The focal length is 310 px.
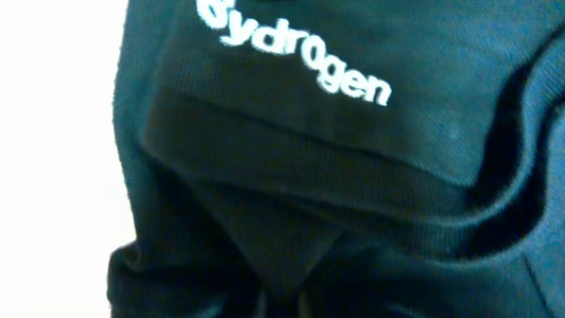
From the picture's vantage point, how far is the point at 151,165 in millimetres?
101

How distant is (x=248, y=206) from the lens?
0.342 feet

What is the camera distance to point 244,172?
0.340 feet

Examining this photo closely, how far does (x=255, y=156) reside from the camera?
0.103 meters

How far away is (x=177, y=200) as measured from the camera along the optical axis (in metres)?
0.103

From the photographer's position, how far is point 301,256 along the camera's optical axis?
3.85 inches

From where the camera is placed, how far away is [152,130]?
0.099 meters

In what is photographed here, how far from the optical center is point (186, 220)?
104mm

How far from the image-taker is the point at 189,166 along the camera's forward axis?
10.1 cm

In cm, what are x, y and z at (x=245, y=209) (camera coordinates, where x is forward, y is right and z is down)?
(10.4, -1.3, 1.7)
